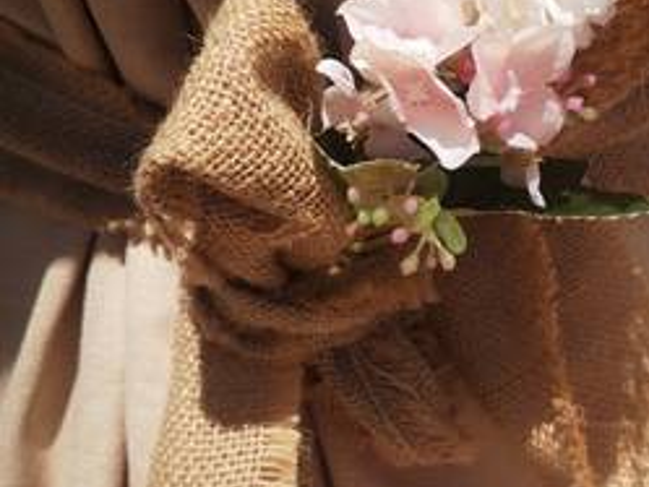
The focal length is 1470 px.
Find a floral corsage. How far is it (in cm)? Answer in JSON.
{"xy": [475, 14], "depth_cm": 39.9}
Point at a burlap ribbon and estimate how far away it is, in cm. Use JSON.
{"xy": [387, 355], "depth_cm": 47.0}
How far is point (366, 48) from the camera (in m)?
0.39
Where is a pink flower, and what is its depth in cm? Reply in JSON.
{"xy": [415, 61], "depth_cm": 38.1}
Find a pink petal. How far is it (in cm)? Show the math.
Pixel: (410, 19)
Edge pixels: (340, 9), (473, 29)
Span in the image = sqrt((473 - 340)**2 + (29 - 9)**2) = 134 px
True span ~ 3.5 cm
Distance = focal length * true span / span in the image = 1470 * 3.5 / 134 = 38.4 cm
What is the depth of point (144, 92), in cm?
46.3
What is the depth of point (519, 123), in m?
0.39
